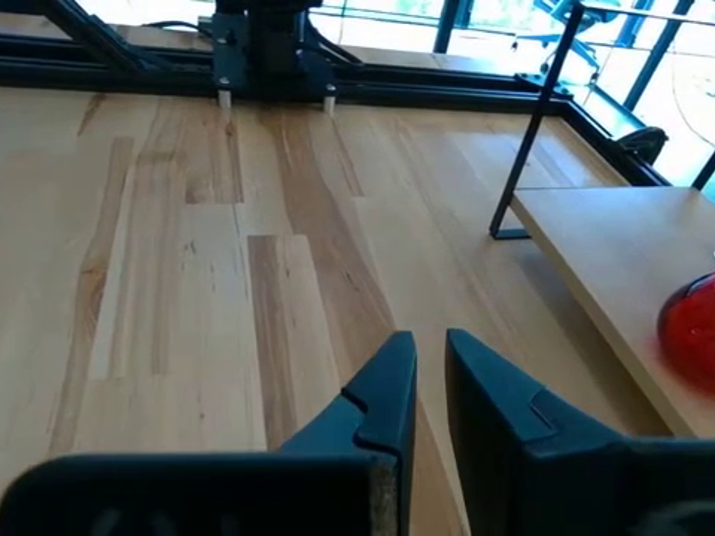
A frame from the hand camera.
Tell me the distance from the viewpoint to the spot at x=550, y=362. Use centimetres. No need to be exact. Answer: ~31 cm
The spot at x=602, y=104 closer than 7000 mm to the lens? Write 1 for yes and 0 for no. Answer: 1
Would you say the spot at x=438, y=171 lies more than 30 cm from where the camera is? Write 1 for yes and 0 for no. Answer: 1
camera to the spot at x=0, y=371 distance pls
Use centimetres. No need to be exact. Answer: ~26 cm
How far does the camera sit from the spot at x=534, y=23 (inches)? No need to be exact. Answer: ~130 in
